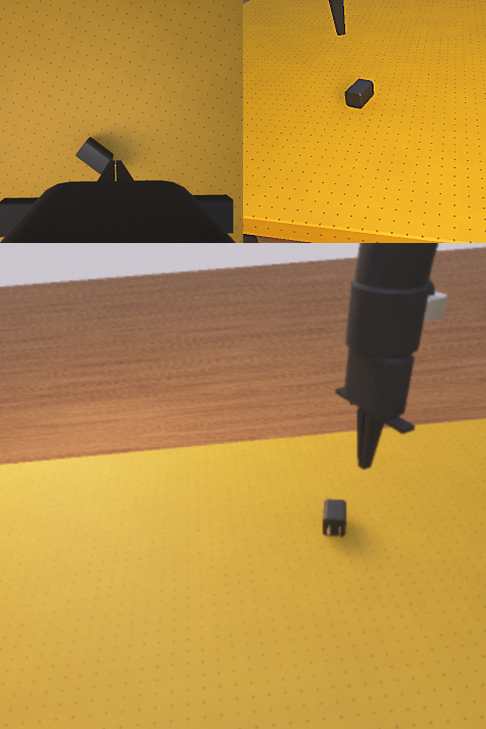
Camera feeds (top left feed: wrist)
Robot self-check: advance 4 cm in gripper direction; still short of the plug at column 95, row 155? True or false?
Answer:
True
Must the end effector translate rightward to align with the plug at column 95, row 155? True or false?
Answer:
False
